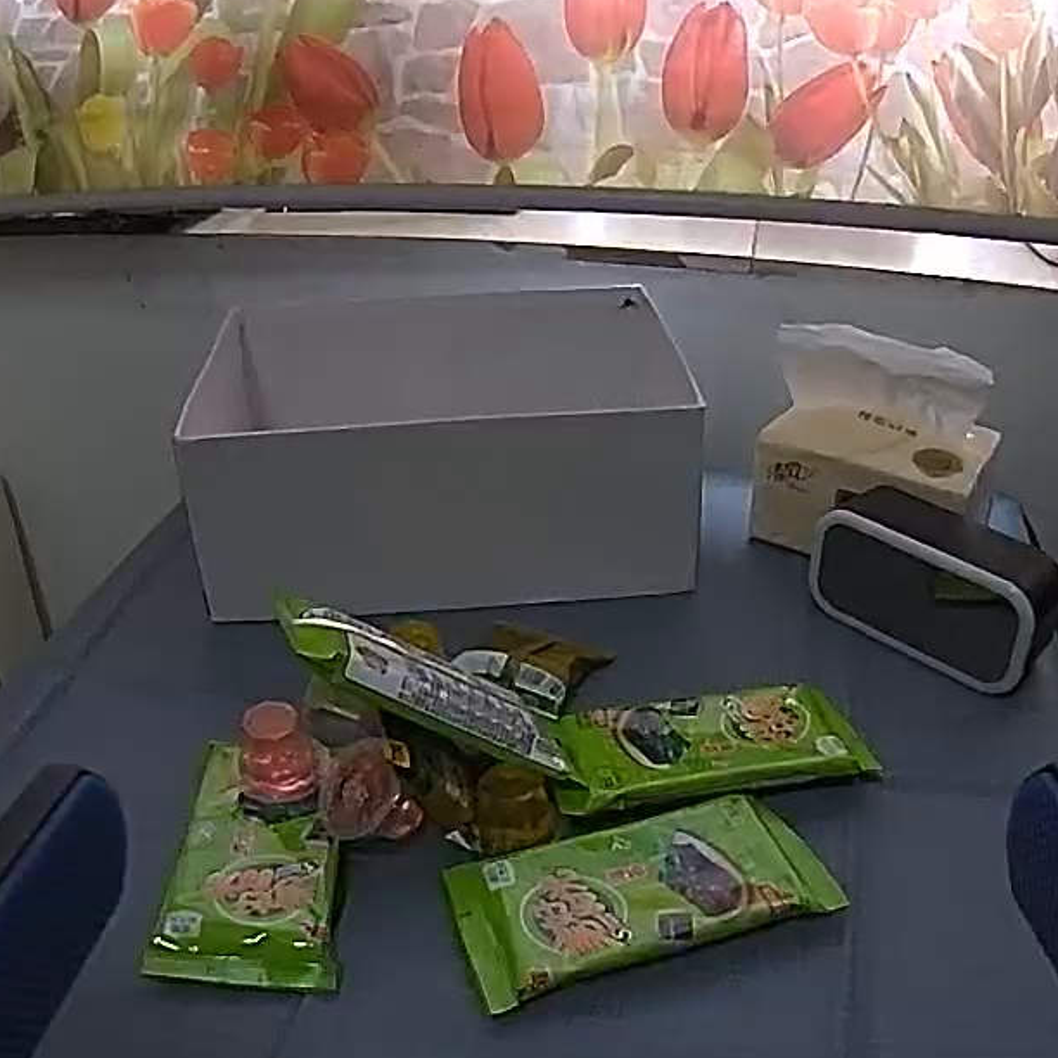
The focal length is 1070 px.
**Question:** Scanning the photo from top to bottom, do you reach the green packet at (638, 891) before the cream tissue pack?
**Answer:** No.

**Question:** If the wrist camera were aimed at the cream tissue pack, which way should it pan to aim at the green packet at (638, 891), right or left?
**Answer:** Left.

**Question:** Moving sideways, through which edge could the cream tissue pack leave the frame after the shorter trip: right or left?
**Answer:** Right.

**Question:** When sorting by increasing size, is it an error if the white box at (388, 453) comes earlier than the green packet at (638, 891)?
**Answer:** Yes.

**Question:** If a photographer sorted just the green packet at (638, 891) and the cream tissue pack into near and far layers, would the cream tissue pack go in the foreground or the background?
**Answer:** The background.

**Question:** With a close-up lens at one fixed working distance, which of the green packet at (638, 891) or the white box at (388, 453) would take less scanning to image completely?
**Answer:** The green packet.

